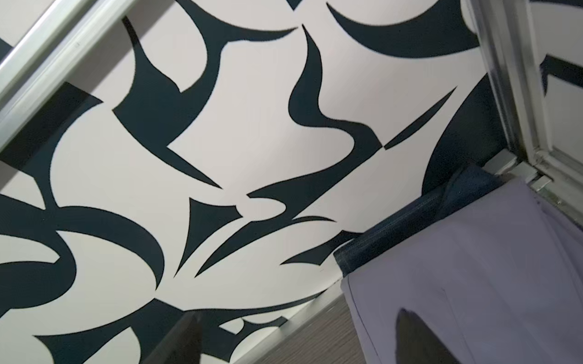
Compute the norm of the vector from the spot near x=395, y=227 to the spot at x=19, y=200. 41.0 centimeters.
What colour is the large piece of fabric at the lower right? The fabric is a pale greyish purple.
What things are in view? patterned panel, folded fabrics, metal rails, gripper fingertips
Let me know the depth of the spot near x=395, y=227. 42.1 centimeters.
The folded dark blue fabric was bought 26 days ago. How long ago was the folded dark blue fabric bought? 26 days ago
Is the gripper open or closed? open
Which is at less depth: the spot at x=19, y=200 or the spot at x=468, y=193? The spot at x=19, y=200.
